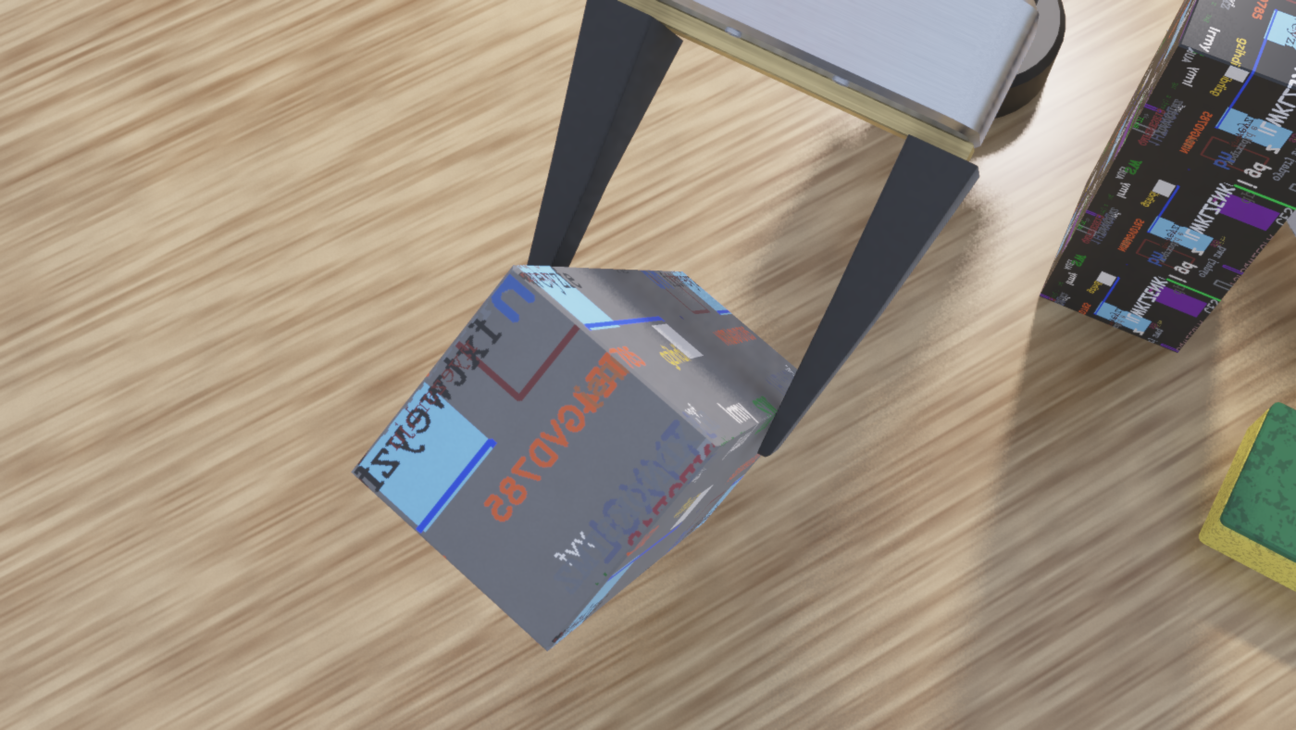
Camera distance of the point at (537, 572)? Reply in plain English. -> About 36.2 cm.
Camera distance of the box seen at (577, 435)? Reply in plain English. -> About 35.8 cm.
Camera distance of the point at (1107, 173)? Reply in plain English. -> About 61.6 cm.
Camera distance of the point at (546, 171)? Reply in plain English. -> About 75.4 cm.
